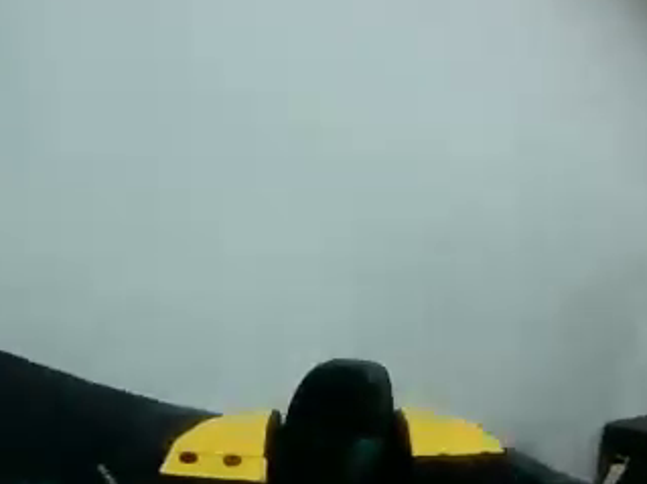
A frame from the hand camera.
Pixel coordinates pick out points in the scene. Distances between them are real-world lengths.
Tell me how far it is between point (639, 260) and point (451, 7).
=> Roughly 96.6 cm.
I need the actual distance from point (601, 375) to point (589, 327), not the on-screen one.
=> Roughly 20.4 cm.
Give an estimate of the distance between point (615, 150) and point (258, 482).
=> Roughly 126.5 cm.
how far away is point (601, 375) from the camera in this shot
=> Roughly 101.5 cm.
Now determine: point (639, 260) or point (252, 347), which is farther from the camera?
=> Point (639, 260).
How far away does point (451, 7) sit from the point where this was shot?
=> Roughly 73.5 cm.
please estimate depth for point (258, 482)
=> Roughly 7.4 cm.
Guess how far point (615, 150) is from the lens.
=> Roughly 98.1 cm.
